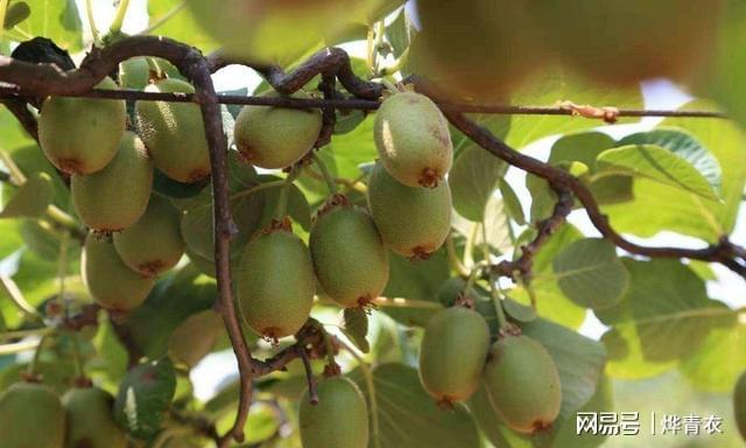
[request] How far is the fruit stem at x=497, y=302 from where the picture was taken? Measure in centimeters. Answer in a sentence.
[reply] The fruit stem at x=497, y=302 sits 97.6 centimeters from the camera.
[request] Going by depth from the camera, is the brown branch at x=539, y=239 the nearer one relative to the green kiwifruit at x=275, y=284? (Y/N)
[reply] N
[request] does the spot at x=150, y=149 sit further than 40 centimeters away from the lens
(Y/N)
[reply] Y
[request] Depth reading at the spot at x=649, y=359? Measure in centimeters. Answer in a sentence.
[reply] In camera coordinates, the spot at x=649, y=359 has a depth of 116.0 centimeters.
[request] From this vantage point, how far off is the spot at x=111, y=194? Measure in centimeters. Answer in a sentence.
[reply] The distance from the camera to the spot at x=111, y=194 is 79.2 centimeters.
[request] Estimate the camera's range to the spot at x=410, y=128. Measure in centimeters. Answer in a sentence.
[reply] From the lens, the spot at x=410, y=128 is about 71.9 centimeters away.
